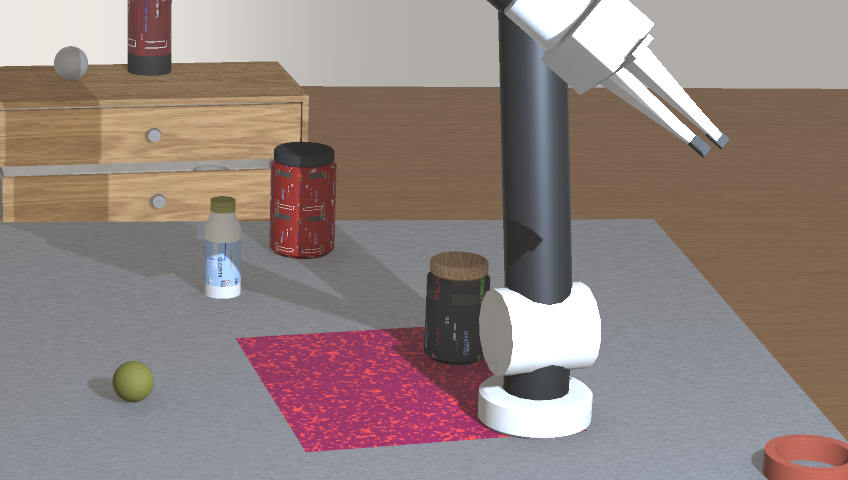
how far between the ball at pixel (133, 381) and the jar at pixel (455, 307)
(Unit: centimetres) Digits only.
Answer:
37
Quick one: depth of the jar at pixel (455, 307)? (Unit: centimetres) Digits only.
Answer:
239
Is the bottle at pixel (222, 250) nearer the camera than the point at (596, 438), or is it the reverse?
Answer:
point at (596, 438)
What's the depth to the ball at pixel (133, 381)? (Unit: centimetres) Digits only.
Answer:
225
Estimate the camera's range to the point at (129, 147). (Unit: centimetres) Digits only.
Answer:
419
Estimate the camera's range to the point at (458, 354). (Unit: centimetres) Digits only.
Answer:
241
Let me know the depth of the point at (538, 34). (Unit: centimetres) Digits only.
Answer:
183
